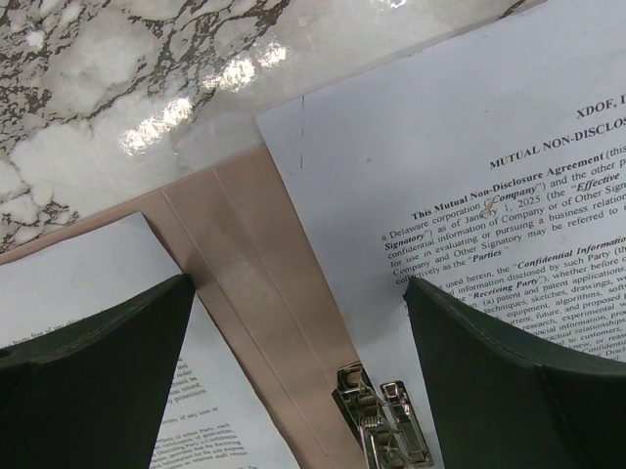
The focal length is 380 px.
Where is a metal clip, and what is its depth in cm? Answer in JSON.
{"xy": [383, 424], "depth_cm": 18.4}
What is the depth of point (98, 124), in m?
0.12
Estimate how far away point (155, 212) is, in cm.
13.9
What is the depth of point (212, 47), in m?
0.11
